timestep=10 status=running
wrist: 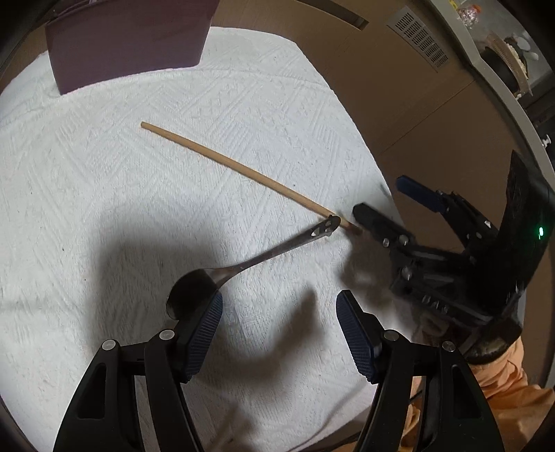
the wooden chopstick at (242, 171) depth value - 6.1 in
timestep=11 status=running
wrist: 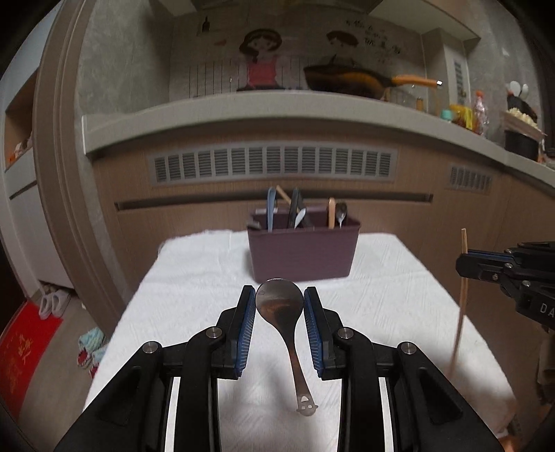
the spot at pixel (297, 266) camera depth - 13.9 in
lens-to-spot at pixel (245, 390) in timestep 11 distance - 7.7 in
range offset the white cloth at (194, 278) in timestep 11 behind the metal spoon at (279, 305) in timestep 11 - 10.2 in
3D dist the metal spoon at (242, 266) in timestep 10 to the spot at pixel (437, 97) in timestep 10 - 31.0 in
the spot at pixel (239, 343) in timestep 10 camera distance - 4.7 in
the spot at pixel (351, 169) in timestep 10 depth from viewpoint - 8.1 in
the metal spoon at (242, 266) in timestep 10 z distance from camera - 5.3 in
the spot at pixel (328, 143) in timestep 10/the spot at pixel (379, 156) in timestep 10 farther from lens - The spot at pixel (379, 156) in timestep 10
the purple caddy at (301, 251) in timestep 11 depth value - 13.4 in
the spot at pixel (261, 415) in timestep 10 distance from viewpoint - 4.2 in
